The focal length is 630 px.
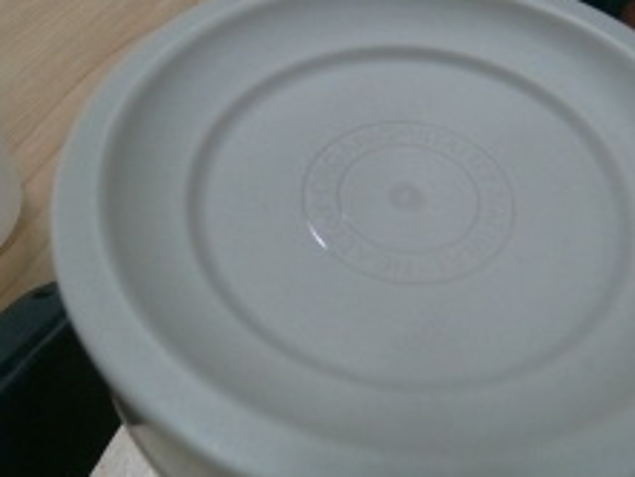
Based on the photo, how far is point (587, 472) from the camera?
0.046 m

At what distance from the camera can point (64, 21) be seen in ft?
0.761

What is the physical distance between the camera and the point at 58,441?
0.250 feet

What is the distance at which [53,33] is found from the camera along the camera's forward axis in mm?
228

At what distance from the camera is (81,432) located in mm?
81

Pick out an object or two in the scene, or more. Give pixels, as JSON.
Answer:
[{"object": "lid", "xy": [418, 216]}]

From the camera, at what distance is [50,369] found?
74 millimetres

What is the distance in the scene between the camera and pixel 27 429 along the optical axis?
71 mm
